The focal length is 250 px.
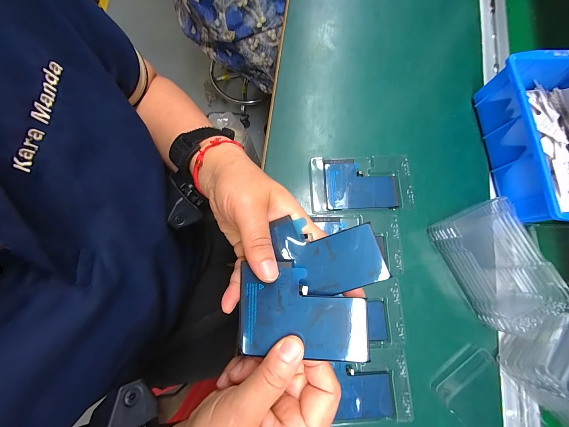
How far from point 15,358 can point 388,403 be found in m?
0.318

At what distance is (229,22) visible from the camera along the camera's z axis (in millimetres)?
600

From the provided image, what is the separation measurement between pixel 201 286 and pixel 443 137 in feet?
1.388

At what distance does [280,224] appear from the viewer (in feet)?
0.601

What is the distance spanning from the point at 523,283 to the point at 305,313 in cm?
26.5

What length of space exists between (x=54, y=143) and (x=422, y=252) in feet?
1.167

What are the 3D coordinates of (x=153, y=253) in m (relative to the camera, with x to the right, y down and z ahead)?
(-0.121, 0.037, 0.228)

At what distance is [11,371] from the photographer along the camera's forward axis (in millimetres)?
141

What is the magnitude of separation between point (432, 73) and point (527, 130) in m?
0.145

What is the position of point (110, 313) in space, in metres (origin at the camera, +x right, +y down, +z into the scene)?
(-0.137, 0.079, 0.194)

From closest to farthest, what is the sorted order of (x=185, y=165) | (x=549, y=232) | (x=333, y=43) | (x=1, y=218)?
(x=1, y=218)
(x=185, y=165)
(x=549, y=232)
(x=333, y=43)

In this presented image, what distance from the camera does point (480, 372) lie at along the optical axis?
269mm

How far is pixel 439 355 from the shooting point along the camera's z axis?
276 mm

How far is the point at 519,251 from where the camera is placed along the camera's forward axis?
27.6 cm

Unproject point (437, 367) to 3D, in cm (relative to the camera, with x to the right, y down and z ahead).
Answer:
(16.9, 17.1, 27.3)

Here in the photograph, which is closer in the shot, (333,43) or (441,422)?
(441,422)

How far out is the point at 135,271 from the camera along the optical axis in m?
0.213

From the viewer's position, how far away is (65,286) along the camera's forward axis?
0.170 m

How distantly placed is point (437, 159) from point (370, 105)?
0.114 meters

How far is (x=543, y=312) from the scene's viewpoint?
0.256m

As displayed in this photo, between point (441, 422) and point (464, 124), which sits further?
point (464, 124)

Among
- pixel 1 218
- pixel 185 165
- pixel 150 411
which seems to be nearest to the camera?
pixel 1 218

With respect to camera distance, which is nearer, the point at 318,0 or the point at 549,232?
the point at 549,232
